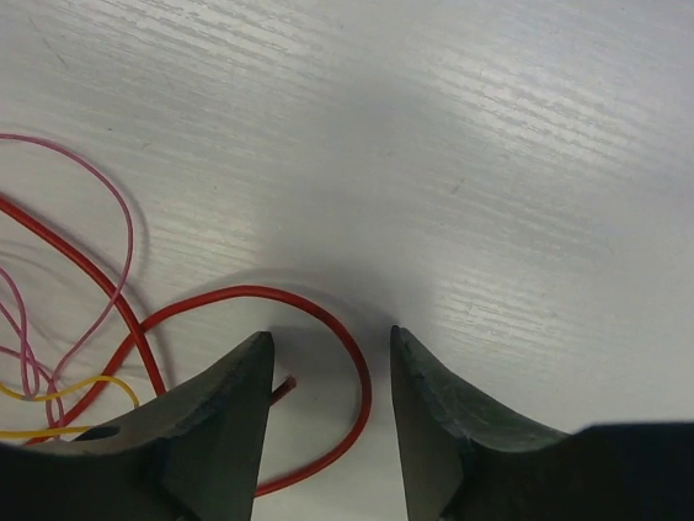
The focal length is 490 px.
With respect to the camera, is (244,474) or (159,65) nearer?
(244,474)

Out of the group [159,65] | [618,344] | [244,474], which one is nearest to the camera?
[244,474]

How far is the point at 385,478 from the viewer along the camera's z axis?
171 millimetres

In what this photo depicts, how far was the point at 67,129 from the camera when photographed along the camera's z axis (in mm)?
135

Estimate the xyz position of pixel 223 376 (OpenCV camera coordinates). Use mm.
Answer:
(-26, 25, 103)

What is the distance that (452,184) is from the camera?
0.139 m

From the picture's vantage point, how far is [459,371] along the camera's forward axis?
158 mm

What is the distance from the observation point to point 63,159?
0.137m

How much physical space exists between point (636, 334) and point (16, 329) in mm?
199

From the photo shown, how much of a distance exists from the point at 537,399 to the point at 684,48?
0.363 feet

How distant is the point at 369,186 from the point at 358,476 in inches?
4.06

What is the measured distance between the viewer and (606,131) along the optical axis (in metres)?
0.135

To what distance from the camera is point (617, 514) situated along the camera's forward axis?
2.9 cm

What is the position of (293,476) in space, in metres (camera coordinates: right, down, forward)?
(-0.019, 0.077, 0.170)

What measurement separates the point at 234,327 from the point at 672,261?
0.448ft

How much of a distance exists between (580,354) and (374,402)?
6.9 cm

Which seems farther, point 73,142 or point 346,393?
point 346,393

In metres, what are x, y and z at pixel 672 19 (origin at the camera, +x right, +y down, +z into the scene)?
(0.084, -0.062, 0.126)

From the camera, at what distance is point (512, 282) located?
14.9cm

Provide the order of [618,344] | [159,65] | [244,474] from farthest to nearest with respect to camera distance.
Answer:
[618,344] > [159,65] > [244,474]

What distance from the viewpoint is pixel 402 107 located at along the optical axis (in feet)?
0.437

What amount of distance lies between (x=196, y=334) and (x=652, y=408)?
15.5 cm
